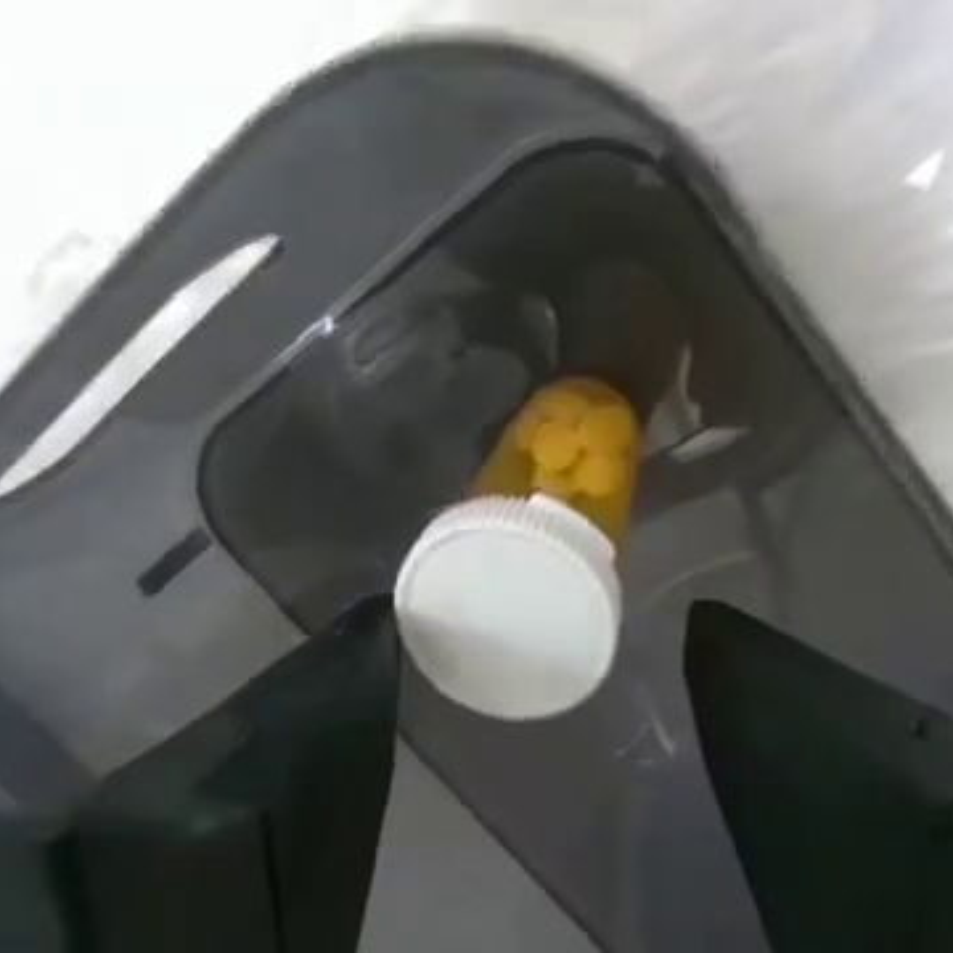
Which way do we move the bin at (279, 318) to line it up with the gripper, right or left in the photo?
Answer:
right
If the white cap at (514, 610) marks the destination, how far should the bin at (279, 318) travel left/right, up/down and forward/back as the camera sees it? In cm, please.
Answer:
4.3 right / 4.7 down / 6.7 back
